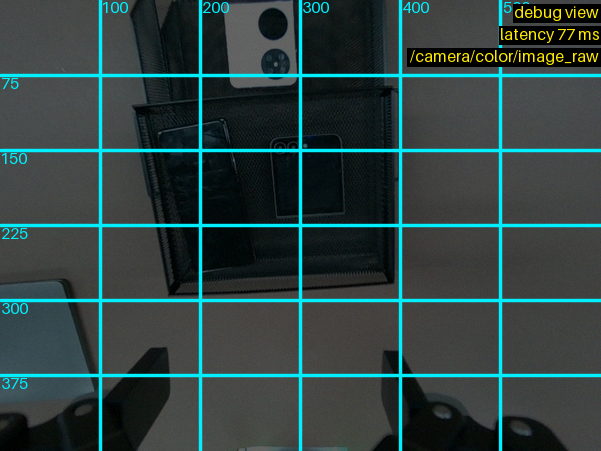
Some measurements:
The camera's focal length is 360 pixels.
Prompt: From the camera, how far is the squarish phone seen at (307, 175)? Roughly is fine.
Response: about 37 cm

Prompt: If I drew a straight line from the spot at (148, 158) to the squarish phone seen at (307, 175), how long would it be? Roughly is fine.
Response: about 16 cm

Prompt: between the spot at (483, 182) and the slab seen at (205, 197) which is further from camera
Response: the spot at (483, 182)

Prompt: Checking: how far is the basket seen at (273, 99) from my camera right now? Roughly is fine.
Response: about 36 cm

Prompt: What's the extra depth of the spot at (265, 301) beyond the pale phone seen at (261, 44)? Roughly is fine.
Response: about 17 cm

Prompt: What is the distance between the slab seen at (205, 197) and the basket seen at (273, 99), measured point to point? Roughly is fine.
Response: about 12 cm

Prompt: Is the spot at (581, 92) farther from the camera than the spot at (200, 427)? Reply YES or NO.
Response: NO

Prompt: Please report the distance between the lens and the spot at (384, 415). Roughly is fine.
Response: about 62 cm

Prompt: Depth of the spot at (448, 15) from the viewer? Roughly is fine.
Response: about 45 cm

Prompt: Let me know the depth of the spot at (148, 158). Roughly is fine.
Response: about 37 cm

